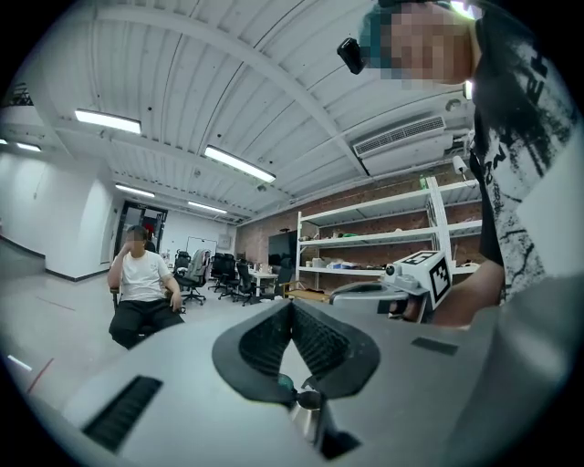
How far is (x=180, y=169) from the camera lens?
246.3 centimetres

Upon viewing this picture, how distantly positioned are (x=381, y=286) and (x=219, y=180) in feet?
12.03

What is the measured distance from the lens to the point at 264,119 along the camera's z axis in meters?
1.53

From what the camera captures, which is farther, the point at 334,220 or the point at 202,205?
the point at 202,205

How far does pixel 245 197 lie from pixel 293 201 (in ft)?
4.96

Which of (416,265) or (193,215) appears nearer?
(416,265)

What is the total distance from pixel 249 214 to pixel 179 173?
2752 millimetres

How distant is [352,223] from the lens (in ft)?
7.65

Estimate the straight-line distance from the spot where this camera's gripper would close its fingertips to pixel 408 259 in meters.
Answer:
0.21

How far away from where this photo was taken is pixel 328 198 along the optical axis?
2.87 m

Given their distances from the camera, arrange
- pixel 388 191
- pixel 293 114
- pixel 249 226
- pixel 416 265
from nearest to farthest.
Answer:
pixel 416 265 < pixel 293 114 < pixel 388 191 < pixel 249 226

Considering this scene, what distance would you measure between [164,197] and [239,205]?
2621 mm

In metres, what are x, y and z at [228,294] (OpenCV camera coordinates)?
(-1.646, 1.652, 3.340)

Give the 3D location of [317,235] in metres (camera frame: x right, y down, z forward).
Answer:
(0.543, 0.062, 2.738)

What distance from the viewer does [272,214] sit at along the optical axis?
430.2cm

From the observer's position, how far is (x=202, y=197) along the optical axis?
388.7cm

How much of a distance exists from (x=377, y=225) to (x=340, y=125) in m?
1.61

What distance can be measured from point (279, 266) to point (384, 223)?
7.900 feet

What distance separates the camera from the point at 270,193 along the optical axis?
10.735 feet

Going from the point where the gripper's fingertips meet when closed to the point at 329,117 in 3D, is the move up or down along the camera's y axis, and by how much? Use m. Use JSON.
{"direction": "up", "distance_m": 1.512}

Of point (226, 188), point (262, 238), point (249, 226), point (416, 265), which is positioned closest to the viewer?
point (416, 265)

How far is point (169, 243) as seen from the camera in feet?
13.38

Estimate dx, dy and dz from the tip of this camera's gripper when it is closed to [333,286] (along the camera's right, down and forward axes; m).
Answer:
(0.787, 0.942, 2.259)

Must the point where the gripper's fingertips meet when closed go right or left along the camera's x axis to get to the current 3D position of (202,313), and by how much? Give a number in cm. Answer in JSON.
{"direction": "left", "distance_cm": 163.4}

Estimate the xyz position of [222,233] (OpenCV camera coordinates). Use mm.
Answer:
(-2814, 15, 5382)

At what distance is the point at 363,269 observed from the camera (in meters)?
1.58

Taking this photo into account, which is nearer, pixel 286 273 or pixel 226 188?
pixel 286 273
